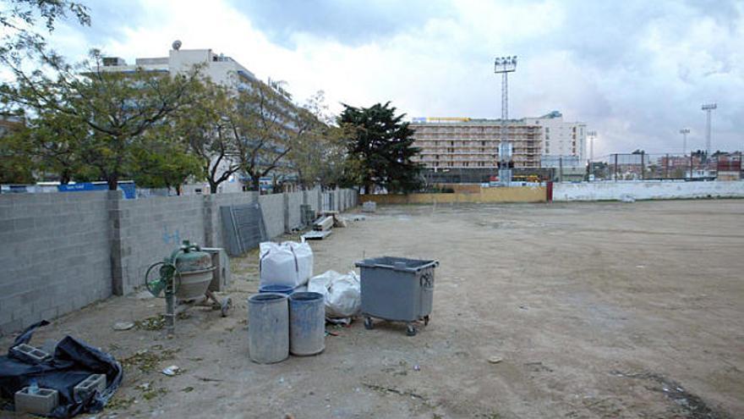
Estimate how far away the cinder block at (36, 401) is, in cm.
386.7
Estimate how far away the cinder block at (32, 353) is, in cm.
435.2
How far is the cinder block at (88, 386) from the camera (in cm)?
405.1
